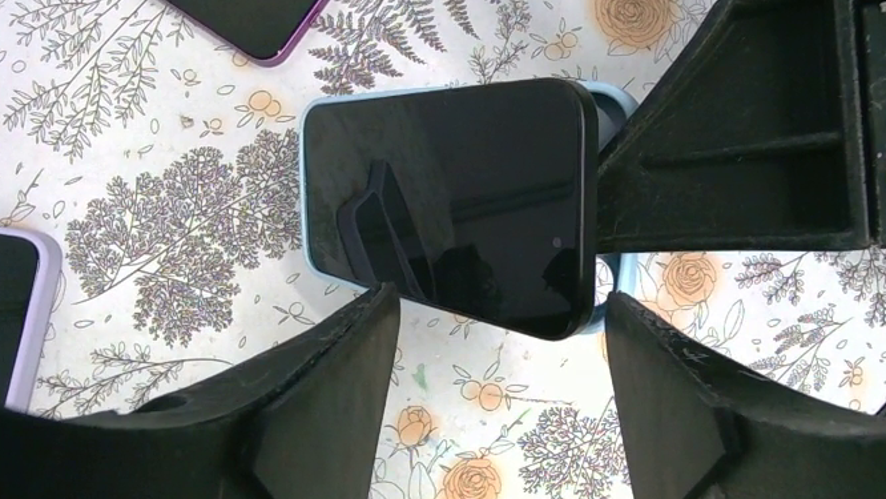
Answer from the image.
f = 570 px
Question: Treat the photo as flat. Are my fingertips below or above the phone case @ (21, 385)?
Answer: above

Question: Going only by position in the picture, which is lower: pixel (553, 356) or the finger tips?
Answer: pixel (553, 356)

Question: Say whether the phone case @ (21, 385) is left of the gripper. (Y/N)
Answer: Y

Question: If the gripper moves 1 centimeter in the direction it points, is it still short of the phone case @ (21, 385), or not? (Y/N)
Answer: Y

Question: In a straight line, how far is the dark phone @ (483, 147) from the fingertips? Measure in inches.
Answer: 1.7

